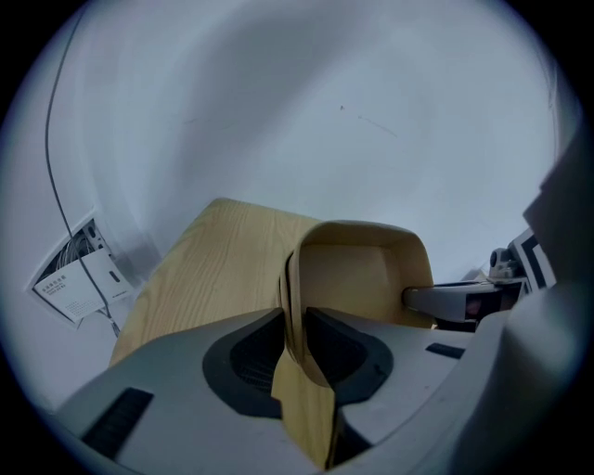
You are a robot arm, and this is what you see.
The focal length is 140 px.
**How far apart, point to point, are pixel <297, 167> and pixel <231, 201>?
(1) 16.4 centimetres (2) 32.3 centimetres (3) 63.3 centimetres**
1

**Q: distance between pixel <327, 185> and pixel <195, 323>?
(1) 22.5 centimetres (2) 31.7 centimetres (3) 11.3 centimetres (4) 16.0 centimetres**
2

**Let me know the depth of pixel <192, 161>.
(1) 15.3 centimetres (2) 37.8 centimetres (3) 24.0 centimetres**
3

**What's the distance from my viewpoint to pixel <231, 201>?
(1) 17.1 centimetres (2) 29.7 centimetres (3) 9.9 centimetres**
2

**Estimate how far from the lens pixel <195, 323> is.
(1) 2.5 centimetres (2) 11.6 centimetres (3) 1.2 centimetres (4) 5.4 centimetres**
2

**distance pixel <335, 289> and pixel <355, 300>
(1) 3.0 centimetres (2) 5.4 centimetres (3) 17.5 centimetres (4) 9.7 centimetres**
1

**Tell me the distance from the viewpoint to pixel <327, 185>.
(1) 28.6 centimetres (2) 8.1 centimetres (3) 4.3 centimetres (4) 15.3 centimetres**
1

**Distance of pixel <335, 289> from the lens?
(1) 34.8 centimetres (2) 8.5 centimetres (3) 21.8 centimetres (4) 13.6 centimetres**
4

